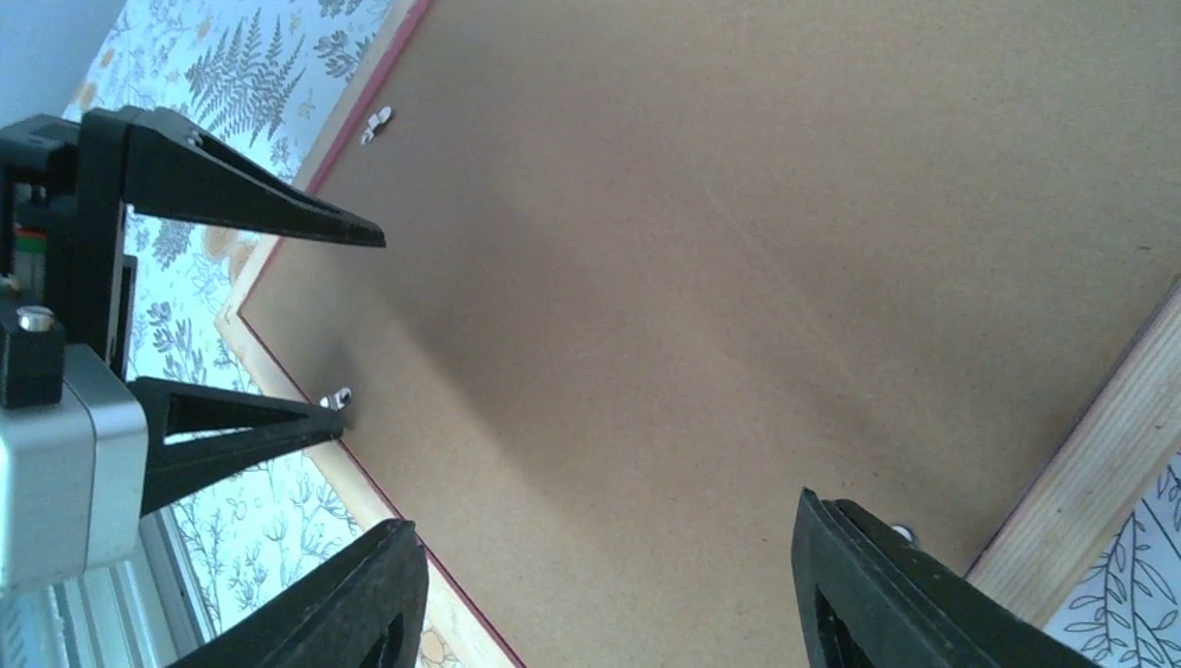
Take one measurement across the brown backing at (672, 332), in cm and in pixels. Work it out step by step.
Actual span: about 33.9 cm
Edges: (259, 332), (1132, 332)
Span in the image = 1132 - 259 = 873 px
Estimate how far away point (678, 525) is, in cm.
17.9
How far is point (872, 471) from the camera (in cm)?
15.8
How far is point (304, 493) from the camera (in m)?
0.28
